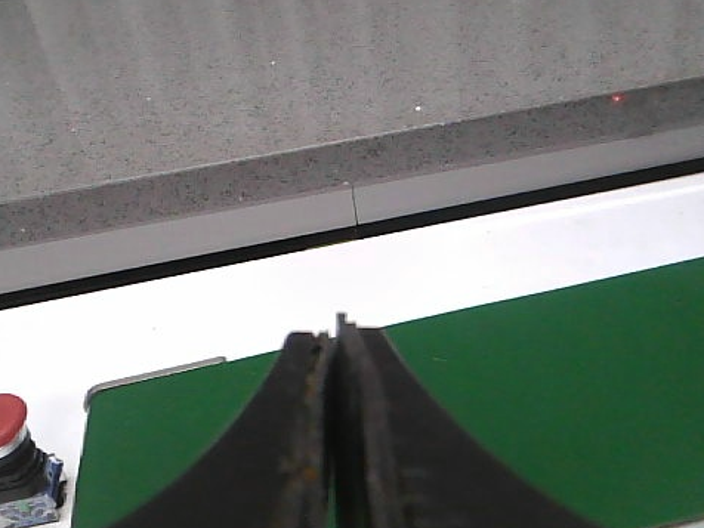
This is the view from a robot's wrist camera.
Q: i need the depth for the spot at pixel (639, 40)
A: It's about 63.5 centimeters away.
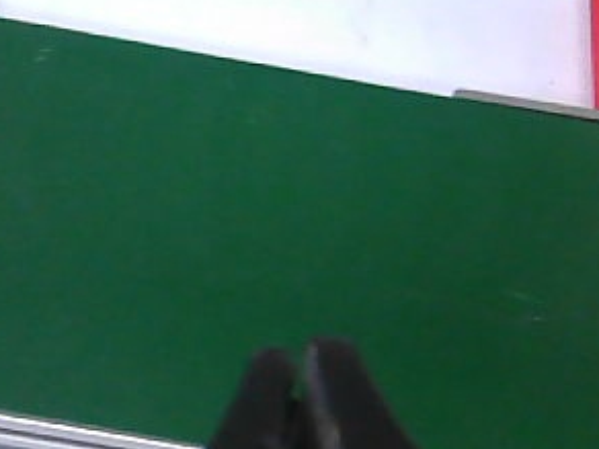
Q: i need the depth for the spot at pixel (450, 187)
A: It's about 35.0 centimeters away.
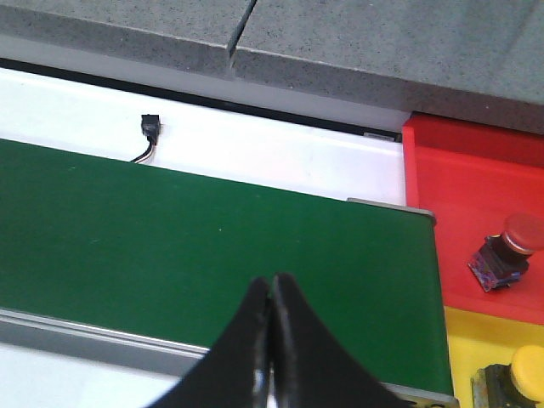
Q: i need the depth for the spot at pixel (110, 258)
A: It's about 31.3 centimeters away.
